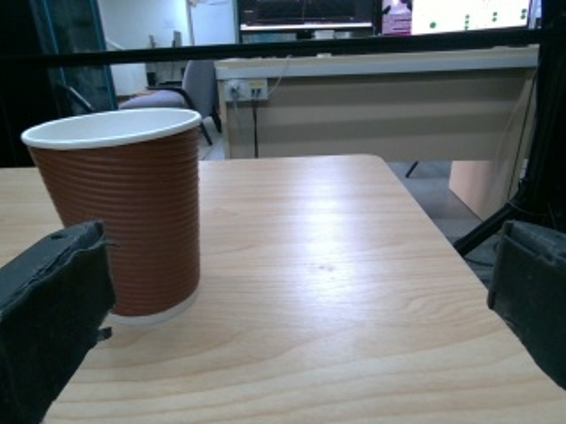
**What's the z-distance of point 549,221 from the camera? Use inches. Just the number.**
48.6

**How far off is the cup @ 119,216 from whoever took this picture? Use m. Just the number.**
0.181

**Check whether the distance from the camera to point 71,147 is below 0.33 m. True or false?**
True

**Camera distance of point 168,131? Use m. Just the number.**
0.176

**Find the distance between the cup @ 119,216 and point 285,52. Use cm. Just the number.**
103.9

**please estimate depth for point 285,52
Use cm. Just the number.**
110.7

